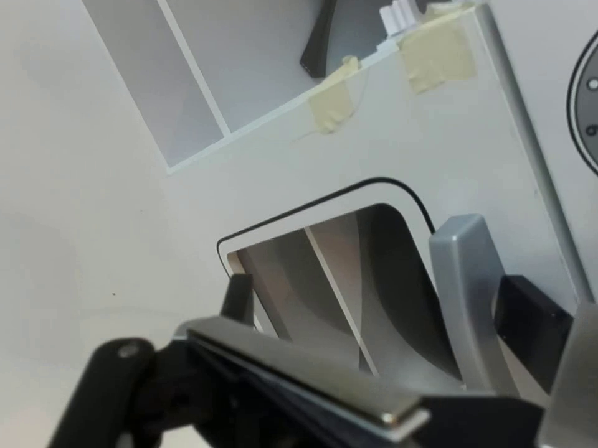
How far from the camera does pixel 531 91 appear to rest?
131 mm

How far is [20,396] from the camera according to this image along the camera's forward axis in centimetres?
35.6

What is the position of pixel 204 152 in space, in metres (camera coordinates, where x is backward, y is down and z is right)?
(-0.299, -0.047, -0.062)

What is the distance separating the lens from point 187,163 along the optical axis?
0.322 metres

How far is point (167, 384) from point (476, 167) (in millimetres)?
115

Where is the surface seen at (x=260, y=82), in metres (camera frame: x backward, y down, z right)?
(-0.297, -0.092, -0.025)

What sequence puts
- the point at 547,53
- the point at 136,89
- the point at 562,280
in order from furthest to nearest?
the point at 136,89 → the point at 562,280 → the point at 547,53

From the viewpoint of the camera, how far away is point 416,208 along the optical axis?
0.586 ft

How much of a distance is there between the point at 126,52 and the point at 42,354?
0.825ft

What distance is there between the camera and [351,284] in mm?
273

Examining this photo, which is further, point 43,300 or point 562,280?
point 43,300

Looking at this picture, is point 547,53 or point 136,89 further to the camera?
point 136,89

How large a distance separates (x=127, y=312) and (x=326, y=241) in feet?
0.758

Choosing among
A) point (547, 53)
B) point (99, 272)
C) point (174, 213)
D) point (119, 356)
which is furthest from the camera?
point (174, 213)

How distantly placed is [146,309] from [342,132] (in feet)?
0.981

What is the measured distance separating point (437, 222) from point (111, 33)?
0.987 ft

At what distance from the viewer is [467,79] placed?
14.0 centimetres

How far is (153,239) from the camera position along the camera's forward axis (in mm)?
423

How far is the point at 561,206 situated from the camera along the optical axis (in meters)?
0.141

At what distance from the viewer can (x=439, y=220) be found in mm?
173

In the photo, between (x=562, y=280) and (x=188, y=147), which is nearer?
(x=562, y=280)

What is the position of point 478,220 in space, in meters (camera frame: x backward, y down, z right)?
(-0.157, -0.001, 0.061)

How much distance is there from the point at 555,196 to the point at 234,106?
0.194 metres
